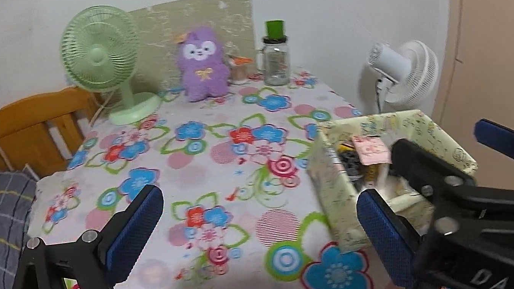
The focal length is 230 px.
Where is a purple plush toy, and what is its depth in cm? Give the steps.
Pixel: (203, 68)
Opposite edges: (180, 68), (224, 59)
Apparent span = sqrt((224 - 180)^2 + (68 - 59)^2) = 45 px
Physical span: about 12.8 cm
Depth = focal length * physical span / apparent span = 230 * 12.8 / 45 = 65.4 cm
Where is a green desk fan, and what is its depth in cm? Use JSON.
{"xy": [102, 56], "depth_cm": 42.4}
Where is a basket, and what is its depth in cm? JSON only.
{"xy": [328, 189], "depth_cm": 26.4}
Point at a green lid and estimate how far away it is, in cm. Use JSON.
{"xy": [275, 29], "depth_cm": 60.6}
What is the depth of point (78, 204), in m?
0.316
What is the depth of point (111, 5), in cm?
55.0
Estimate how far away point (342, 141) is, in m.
0.314
